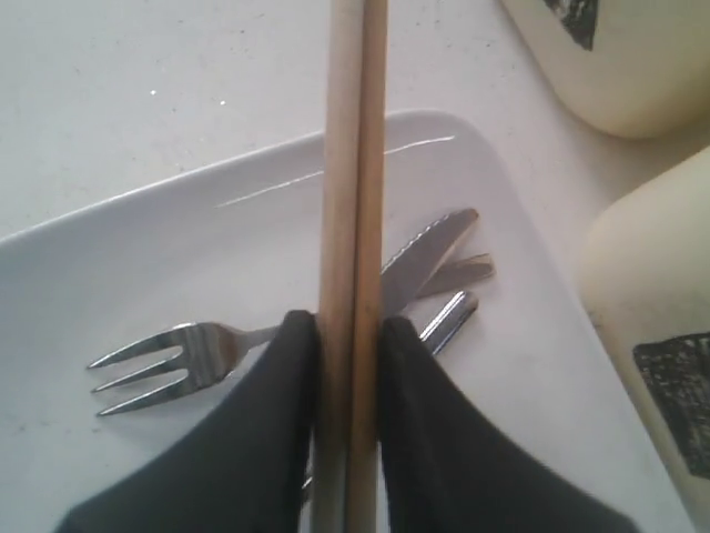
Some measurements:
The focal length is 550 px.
Point column 288, row 41 is at a depth of 274 mm.
Seen from the camera, point column 572, row 463 lies at a depth of 217 mm.
The range from the camera to the steel knife at column 426, row 249 is 229 mm.
In camera coordinates, point column 176, row 48 has a depth of 261 mm.
Point column 220, row 23 lies at a distance from the steel knife at column 426, row 249 of about 152 mm.
In this image, the depth of point column 112, row 432 is roughly 199 mm.
The distance from the camera to point column 103, row 154 is 236 mm.
The distance from the camera to point column 501, row 362 is 221 mm.
